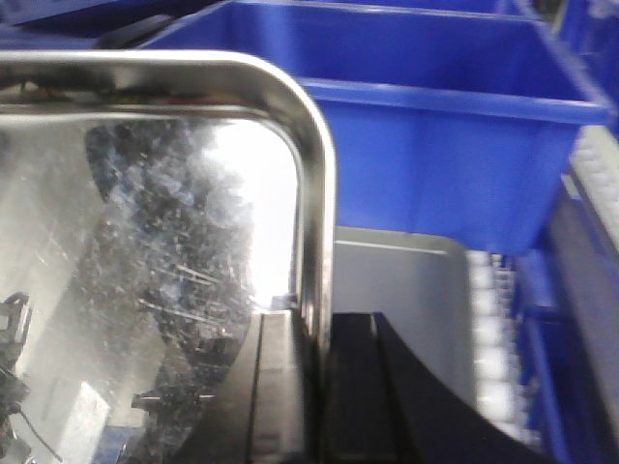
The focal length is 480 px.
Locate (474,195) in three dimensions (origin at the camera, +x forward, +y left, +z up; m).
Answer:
(0.450, -0.156, 0.019)

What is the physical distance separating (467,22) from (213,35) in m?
0.37

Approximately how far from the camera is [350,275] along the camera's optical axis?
1.474 feet

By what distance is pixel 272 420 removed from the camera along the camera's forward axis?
8.2cm

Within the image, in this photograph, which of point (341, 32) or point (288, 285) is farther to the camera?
point (341, 32)

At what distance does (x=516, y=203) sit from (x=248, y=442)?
0.43 metres

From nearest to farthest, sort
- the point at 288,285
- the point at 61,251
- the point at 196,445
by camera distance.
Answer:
the point at 196,445 < the point at 288,285 < the point at 61,251

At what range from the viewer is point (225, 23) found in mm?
720

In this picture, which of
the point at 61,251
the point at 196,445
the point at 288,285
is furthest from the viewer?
the point at 61,251

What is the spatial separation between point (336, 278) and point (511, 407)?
0.595 ft

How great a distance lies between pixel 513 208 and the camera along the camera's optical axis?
45.8 centimetres

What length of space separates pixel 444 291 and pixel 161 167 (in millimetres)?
337

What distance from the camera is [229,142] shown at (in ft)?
0.46

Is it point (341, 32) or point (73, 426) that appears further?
point (341, 32)

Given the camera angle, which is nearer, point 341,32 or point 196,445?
point 196,445

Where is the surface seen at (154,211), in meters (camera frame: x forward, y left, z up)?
(0.145, 0.046, 0.001)

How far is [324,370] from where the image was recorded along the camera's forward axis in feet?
0.33

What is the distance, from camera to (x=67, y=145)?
0.505 feet

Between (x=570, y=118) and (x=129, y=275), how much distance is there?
359 mm

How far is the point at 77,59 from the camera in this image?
145 millimetres

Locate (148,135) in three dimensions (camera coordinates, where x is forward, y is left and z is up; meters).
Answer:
(0.144, 0.048, 0.024)

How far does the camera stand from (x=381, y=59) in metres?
0.74
